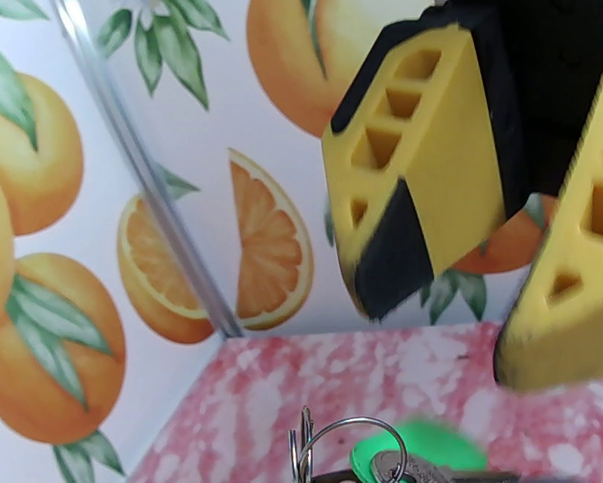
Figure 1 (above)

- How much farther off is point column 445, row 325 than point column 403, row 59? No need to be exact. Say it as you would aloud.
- twenty-four inches
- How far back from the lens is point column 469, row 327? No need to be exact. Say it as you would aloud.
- twenty-seven inches
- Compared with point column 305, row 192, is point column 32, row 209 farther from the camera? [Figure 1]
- no
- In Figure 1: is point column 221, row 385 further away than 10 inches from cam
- yes
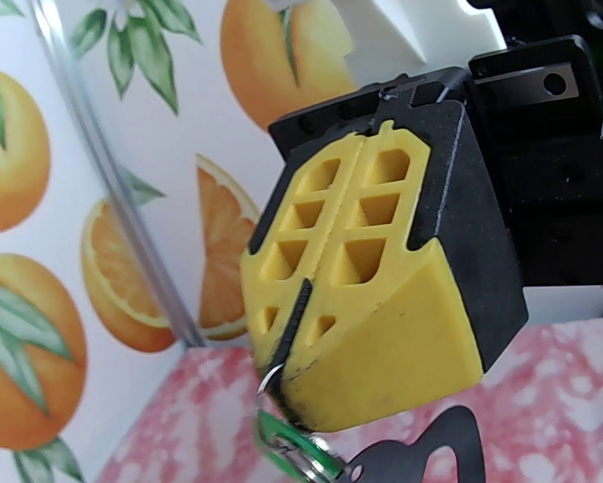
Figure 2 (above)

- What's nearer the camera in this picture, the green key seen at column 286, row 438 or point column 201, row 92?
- the green key seen at column 286, row 438
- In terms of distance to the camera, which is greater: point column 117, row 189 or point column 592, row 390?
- point column 117, row 189
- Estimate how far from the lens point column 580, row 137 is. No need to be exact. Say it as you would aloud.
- four inches
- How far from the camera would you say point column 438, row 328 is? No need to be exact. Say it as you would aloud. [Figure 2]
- three inches
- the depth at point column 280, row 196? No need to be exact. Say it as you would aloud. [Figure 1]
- thirty inches
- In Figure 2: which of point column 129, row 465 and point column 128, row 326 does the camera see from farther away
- point column 128, row 326
